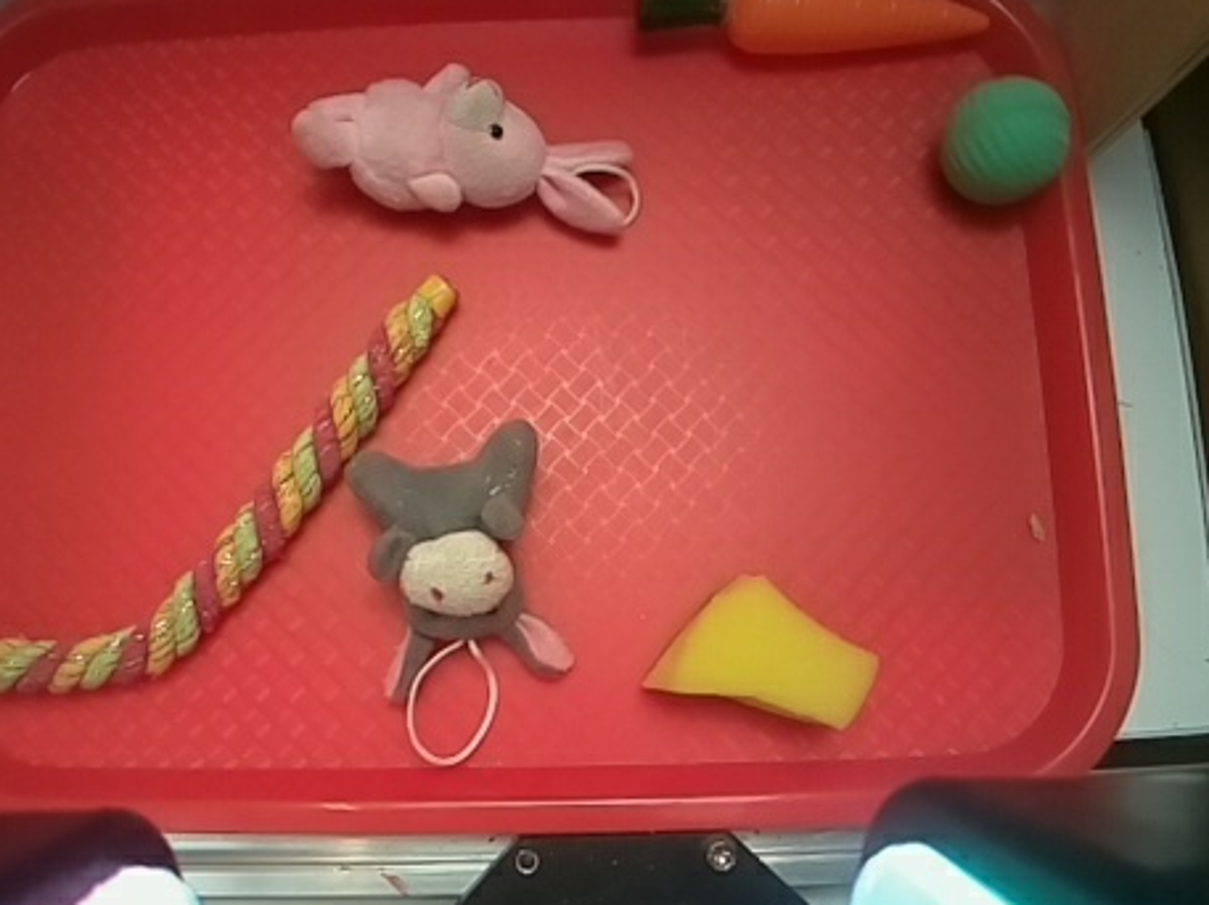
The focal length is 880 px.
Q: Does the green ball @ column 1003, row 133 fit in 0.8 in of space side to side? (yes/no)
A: No
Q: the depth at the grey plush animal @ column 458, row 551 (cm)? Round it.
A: About 27 cm.
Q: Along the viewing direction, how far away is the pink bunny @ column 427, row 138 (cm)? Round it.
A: It's about 29 cm away.
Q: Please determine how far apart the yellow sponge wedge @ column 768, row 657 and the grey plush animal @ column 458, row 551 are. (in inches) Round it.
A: About 4 in apart.
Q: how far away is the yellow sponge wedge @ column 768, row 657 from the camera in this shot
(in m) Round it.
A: 0.27 m, roughly.
